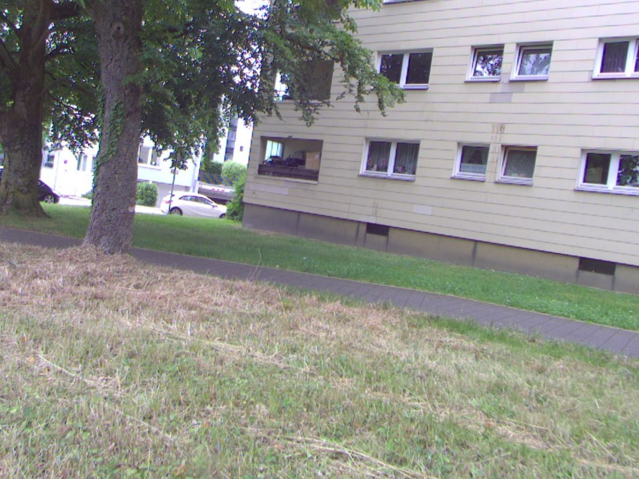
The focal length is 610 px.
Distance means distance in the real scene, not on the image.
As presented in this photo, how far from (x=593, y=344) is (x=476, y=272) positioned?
26.5 ft

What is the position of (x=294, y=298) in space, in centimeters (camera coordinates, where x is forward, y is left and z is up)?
(744, 31, -69)

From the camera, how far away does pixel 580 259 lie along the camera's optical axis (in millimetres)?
15872

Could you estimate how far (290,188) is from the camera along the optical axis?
2124 centimetres

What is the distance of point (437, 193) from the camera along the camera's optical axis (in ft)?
59.2

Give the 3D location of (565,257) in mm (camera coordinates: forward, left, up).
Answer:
(16030, -6059, -416)

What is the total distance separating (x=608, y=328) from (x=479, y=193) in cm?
824

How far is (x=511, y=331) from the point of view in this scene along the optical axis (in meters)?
7.55

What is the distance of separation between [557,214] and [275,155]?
35.2 feet

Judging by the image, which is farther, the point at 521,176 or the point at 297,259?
the point at 521,176

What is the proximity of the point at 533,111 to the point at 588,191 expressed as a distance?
8.02ft

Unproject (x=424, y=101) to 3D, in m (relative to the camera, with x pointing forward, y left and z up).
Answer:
(18.38, -3.05, 3.93)

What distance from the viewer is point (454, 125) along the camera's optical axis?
1781 cm

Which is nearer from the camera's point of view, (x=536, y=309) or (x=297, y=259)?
(x=536, y=309)

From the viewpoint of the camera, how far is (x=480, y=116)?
17.4 m

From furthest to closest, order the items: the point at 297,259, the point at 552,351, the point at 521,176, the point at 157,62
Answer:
the point at 521,176, the point at 297,259, the point at 157,62, the point at 552,351

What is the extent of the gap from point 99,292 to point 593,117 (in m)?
13.6

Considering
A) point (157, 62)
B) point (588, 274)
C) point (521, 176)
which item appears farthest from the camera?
point (521, 176)

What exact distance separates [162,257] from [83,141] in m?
11.6

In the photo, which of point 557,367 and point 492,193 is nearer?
point 557,367

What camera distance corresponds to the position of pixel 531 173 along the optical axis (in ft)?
55.2

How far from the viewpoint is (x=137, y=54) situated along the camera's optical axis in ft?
23.7

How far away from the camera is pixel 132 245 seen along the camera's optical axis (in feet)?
25.8
